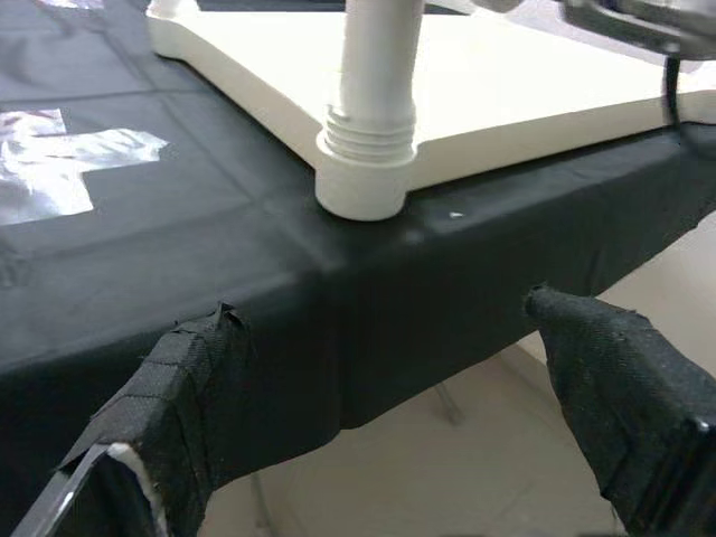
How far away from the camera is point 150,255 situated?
0.192m

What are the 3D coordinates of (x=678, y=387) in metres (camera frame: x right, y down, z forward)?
(0.046, 0.017, 0.064)

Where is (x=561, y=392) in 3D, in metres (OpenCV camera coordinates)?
(0.041, 0.026, 0.092)

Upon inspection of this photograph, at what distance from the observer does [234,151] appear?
0.907ft

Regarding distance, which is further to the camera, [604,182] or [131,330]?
[604,182]

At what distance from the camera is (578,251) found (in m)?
0.316

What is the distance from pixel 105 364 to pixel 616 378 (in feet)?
0.511

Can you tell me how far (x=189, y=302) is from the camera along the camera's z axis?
173 millimetres

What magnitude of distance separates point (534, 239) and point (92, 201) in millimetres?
244

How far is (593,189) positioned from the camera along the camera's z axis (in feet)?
0.997

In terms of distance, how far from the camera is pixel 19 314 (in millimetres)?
159

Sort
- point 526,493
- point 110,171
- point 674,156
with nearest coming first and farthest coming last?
point 110,171, point 674,156, point 526,493

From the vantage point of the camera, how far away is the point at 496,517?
81.8 cm

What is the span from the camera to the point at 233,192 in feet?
0.783

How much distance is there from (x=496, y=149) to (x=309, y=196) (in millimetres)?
132

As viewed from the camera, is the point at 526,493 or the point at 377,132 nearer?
the point at 377,132

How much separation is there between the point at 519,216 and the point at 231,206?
164 mm

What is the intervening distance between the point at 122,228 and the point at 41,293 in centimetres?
4.7

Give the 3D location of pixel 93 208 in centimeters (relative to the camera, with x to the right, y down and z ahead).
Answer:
(-12.6, -2.7, 21.2)

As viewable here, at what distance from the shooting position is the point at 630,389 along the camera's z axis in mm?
71

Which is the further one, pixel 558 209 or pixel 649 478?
pixel 558 209

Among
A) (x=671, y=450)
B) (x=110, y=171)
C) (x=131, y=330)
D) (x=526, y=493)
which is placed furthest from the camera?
(x=526, y=493)

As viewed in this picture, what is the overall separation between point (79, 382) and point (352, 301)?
11.2cm
